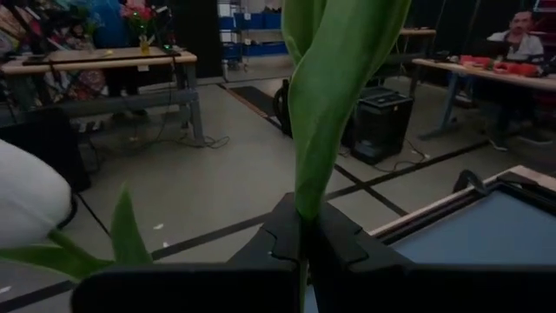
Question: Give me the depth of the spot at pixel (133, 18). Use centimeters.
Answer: 237.9

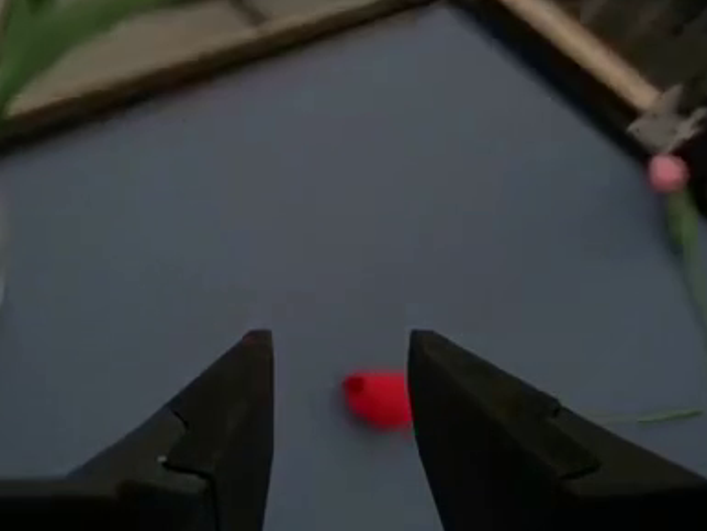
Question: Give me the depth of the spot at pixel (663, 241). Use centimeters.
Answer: 65.2

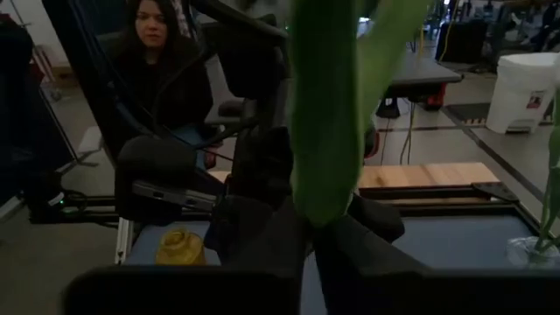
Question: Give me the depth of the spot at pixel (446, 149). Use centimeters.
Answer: 230.1

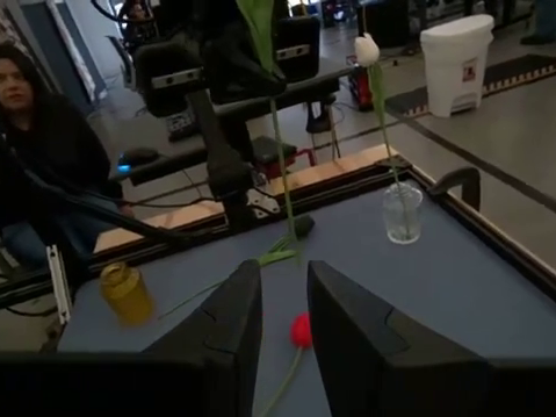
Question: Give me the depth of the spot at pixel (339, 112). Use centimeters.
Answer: 349.9

